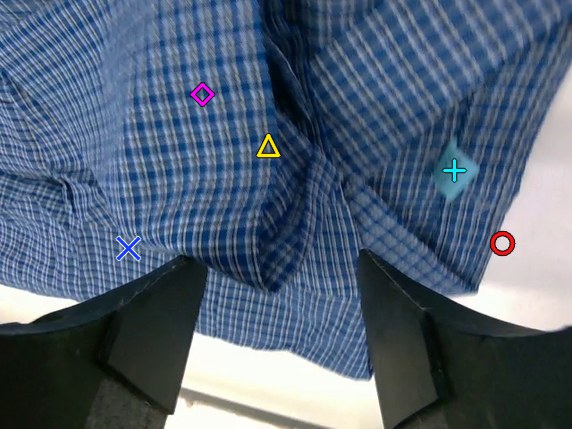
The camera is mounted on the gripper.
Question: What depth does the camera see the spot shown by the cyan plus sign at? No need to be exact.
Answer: 17cm

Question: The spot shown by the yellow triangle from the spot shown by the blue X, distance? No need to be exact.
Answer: 17cm

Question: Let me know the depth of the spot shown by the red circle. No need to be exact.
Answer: 20cm

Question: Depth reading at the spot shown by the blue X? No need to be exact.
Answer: 25cm

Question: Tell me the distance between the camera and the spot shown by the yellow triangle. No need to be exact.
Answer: 13cm

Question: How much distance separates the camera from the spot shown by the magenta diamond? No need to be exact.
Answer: 13cm

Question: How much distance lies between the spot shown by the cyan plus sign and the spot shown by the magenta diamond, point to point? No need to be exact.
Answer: 12cm

